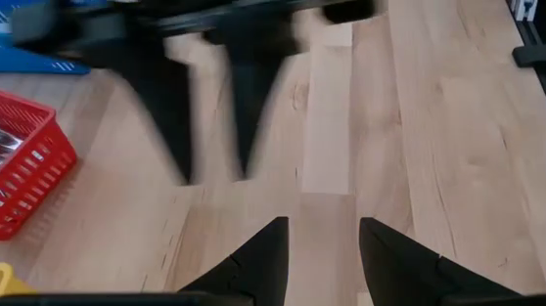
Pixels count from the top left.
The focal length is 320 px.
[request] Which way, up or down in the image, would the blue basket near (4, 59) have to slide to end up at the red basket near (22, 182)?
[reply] Down.
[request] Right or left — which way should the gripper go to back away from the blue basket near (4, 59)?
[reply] Right.
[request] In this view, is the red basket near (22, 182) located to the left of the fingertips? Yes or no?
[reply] Yes.
